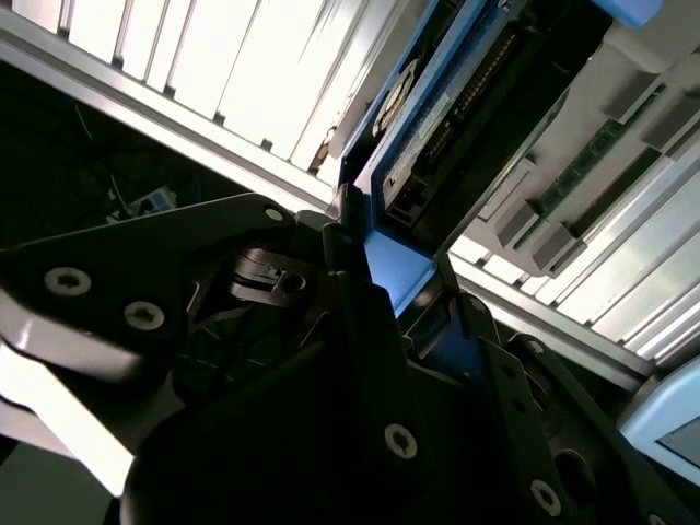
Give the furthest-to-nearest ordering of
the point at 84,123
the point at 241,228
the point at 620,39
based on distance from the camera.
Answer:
1. the point at 84,123
2. the point at 620,39
3. the point at 241,228

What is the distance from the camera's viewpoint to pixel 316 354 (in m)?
0.084

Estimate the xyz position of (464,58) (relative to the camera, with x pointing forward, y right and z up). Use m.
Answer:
(0.126, 0.034, 0.059)

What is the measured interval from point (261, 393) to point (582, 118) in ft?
1.010

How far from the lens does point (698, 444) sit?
1.328 ft

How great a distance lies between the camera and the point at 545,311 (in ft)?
1.262

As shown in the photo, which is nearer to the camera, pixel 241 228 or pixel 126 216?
pixel 241 228

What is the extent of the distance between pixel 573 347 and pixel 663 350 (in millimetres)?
83

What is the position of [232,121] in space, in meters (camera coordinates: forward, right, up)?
(0.324, -0.087, 0.104)

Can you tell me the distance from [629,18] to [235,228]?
4.11 inches

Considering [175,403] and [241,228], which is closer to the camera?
[175,403]

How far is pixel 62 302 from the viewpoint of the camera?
0.063 meters

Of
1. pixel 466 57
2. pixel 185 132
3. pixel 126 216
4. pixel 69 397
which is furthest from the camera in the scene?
pixel 126 216

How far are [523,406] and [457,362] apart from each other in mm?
21

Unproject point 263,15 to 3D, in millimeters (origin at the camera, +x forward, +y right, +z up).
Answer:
(286, -57, 163)

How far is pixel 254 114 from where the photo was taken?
32.0 cm

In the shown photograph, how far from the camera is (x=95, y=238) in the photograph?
7.7 centimetres

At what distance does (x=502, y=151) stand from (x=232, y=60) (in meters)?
0.246

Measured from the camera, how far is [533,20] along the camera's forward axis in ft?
0.358

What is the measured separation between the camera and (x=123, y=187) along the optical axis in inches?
50.04

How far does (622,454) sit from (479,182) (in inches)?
2.97

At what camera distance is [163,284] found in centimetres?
7.5

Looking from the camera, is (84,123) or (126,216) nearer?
(84,123)
